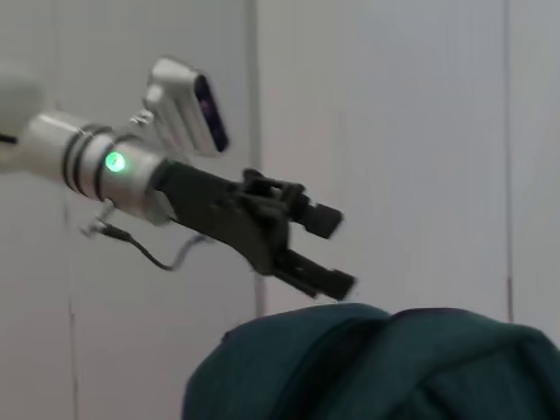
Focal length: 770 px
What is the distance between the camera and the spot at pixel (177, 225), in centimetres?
142.4 centimetres.
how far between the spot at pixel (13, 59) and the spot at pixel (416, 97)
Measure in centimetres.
78.3 centimetres.
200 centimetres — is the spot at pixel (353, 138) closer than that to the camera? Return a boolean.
True
